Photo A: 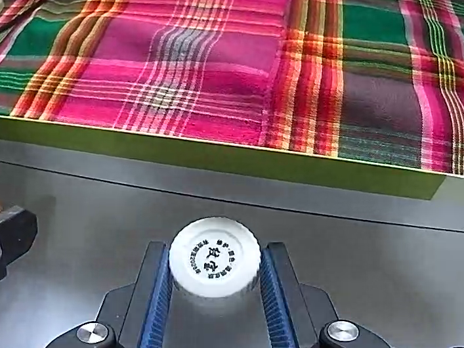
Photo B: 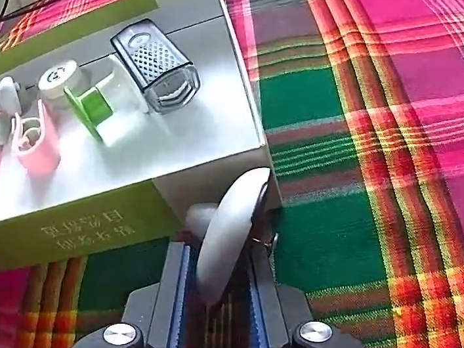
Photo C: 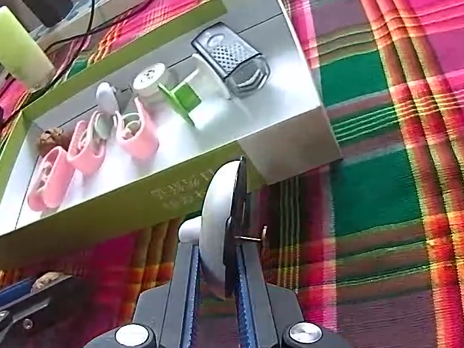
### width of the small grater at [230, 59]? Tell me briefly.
The physical width of the small grater at [230, 59] comes out to 0.026 m.

